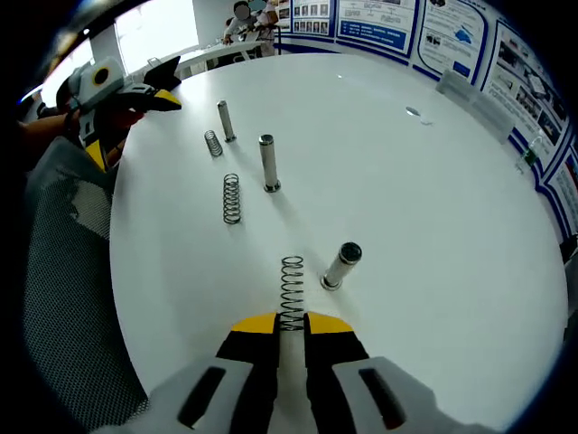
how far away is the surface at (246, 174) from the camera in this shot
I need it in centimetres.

Maybe 19.6 cm.

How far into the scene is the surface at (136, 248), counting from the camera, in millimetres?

150 mm.

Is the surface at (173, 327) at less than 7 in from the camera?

yes

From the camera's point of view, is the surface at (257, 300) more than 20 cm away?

no

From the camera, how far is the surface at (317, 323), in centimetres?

I'd estimate 9.2 cm.

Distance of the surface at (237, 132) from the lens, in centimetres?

Its depth is about 24.0 cm.

